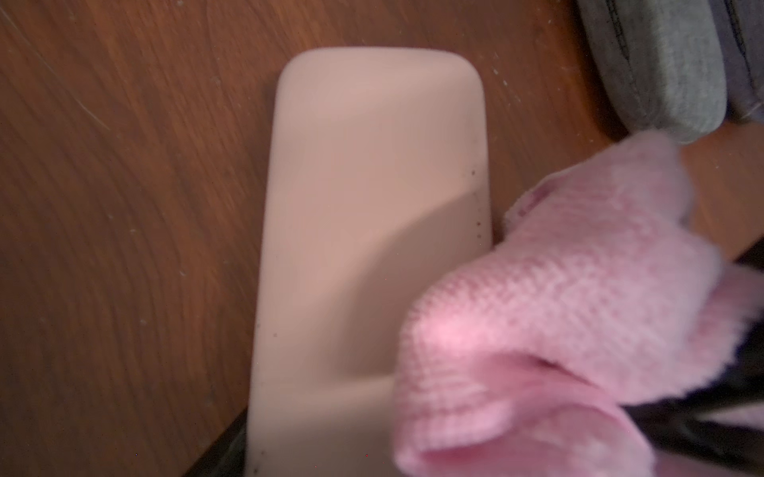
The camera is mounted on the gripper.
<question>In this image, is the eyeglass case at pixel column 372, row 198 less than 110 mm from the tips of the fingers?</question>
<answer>yep</answer>
